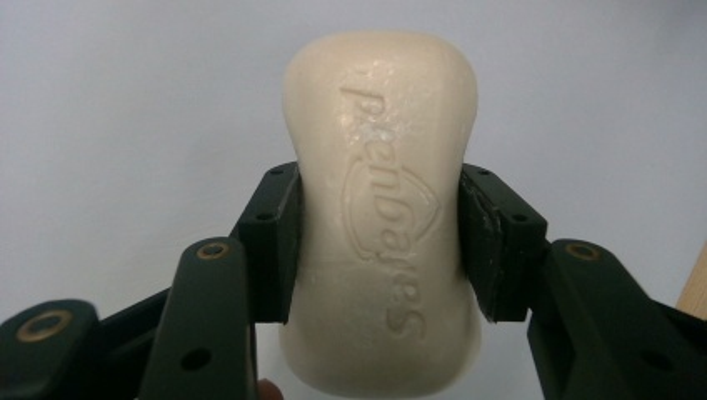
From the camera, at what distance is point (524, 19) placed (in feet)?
0.561

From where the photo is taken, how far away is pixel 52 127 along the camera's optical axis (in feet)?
0.490

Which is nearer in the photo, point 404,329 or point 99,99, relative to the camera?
point 404,329

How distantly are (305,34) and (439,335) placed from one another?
13.9 centimetres

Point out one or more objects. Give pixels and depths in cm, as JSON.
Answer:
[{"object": "cream soap bar", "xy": [381, 219], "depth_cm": 8.0}]

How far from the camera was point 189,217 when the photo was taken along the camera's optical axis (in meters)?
0.149

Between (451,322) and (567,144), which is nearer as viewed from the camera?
(451,322)

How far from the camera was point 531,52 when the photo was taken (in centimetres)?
16.9

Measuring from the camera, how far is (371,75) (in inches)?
3.09

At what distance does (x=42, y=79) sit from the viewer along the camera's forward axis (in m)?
0.151

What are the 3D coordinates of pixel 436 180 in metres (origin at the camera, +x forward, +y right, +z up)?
(0.083, 0.019, 0.004)

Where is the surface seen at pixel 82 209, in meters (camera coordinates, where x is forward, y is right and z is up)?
(0.147, -0.111, -0.004)

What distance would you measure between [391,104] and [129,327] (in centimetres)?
6.7

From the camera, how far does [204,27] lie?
159 mm

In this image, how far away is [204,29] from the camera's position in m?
0.159

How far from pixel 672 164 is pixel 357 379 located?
0.178m

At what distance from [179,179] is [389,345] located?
11.4 cm
